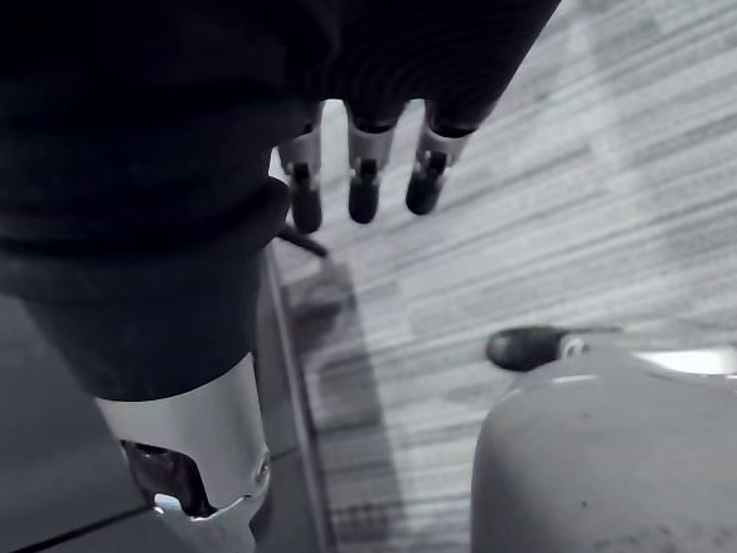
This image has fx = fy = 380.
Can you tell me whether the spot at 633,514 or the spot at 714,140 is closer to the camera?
the spot at 633,514
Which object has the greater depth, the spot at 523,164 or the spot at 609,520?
the spot at 523,164
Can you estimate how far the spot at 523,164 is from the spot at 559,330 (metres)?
0.253 m
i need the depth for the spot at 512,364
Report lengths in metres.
0.553 m
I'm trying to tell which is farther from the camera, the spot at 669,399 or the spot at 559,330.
the spot at 559,330
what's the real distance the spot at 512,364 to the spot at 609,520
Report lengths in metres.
0.463 m
